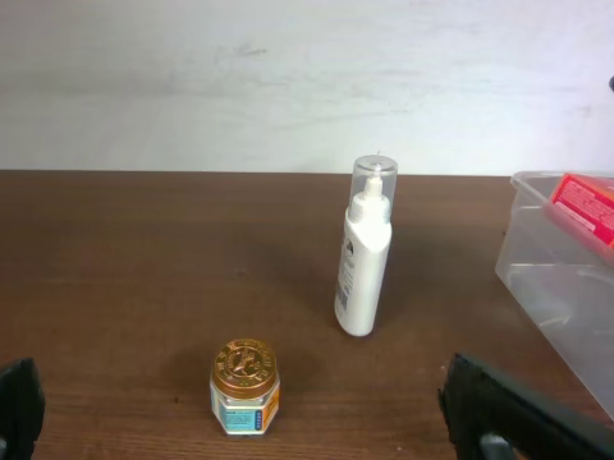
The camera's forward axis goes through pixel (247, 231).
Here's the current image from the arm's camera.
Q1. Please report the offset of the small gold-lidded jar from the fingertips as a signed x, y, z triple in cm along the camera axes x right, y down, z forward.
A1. -0.2, 5.7, 15.4

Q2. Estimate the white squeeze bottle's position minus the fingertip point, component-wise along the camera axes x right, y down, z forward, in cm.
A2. 8.4, -2.6, 20.1

